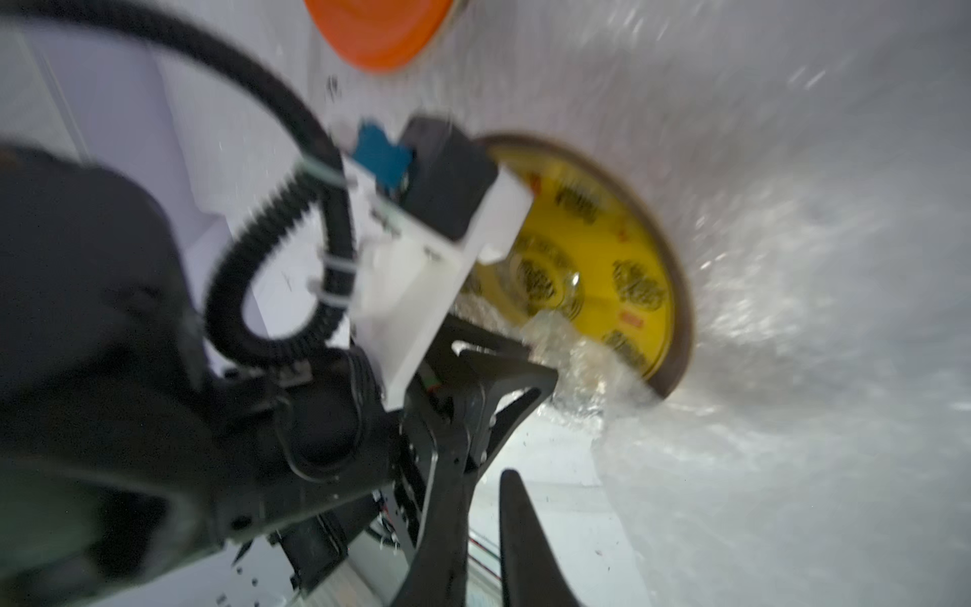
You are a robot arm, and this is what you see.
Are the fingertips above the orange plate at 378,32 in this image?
no
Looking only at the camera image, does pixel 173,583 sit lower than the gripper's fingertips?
yes
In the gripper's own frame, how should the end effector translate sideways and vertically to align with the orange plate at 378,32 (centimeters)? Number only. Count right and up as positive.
(-5.9, 12.8)
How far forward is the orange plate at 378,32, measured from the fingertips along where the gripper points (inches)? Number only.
6.7
